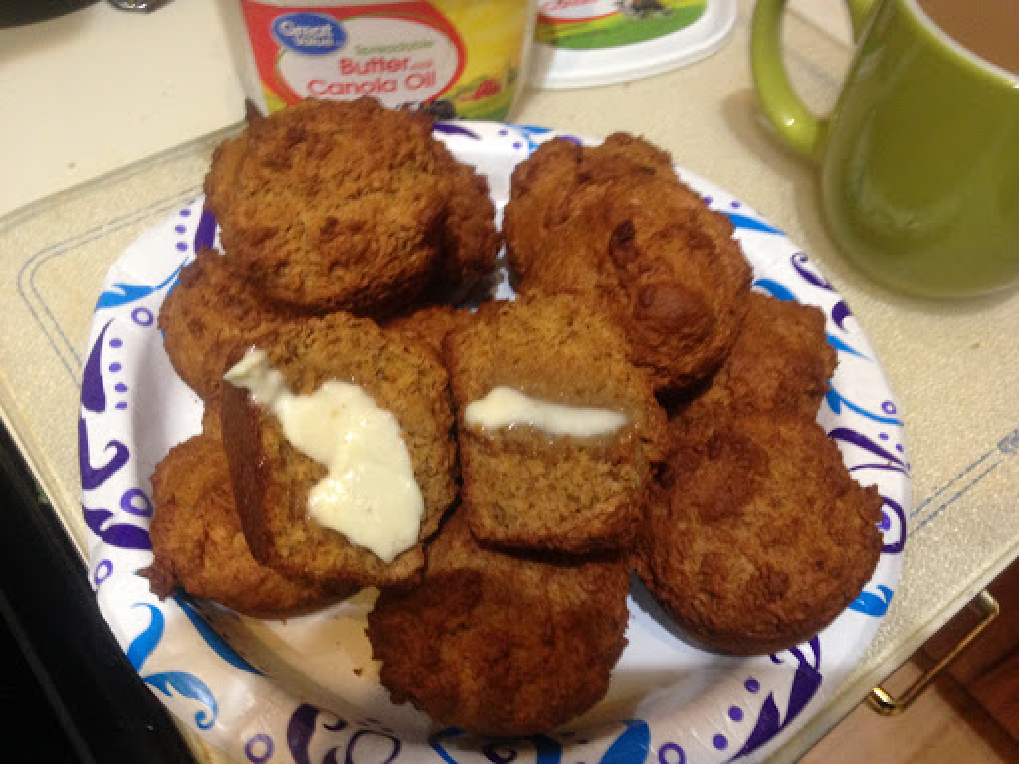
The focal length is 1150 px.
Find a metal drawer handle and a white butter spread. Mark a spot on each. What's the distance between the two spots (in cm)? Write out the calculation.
Metal drawer handle: pixel (940, 665), depth ~ 47.3 cm
White butter spread: pixel (347, 454), depth ~ 34.4 cm
Gap in the image plane ~ 24.4 cm
Depth gap = 47.3 - 34.4 = 12.9 cm
Distance = sqrt(gap in the image plane**2 + depth gap**2) = sqrt(24.4**2 + 12.9**2) = 27.6 cm
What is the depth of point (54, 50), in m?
0.570
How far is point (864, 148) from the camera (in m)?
0.451
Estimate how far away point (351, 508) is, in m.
0.342
